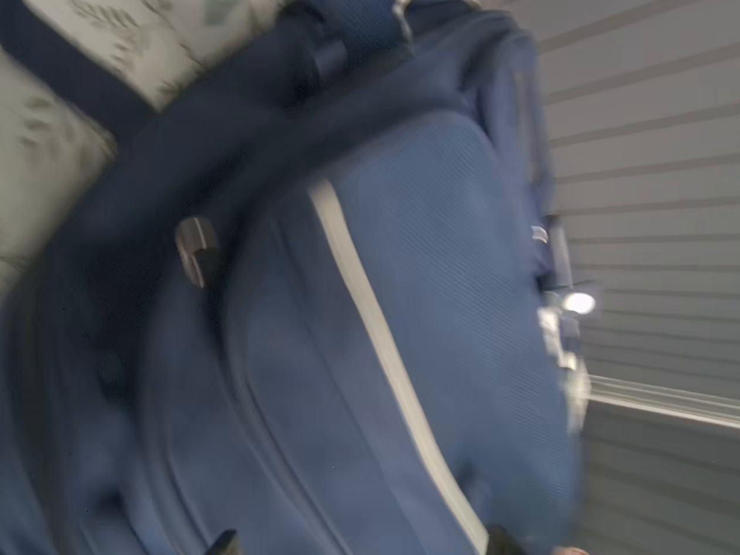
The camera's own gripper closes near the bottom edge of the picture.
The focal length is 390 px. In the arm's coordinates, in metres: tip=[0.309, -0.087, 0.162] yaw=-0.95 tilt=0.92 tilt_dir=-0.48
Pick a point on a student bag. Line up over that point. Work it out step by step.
Student bag: at (347, 370)
Where the gripper would land: (238, 484)
Error right in the image: about 0.030 m
Error up in the image: about 0.032 m
Image right, in the arm's axes = (cos(yaw), sin(yaw)) = (cos(-0.95), sin(-0.95)) = (0.582, -0.813)
Image up, in the arm's axes = (-sin(yaw), cos(yaw)) = (0.813, 0.582)
Move = error right * image right + error up * image up = 0.030 * (0.582, -0.813) + 0.032 * (0.813, 0.582) = (0.043, -0.006) m
Goal = tip + move = (0.309, -0.087) + (0.043, -0.006) = (0.352, -0.093) m
Length of the move = sqrt(0.043^2 + (-0.006)^2) = 0.043 m
Lined up already (within 0.02 m)? 0.043 >= 0.02, so no
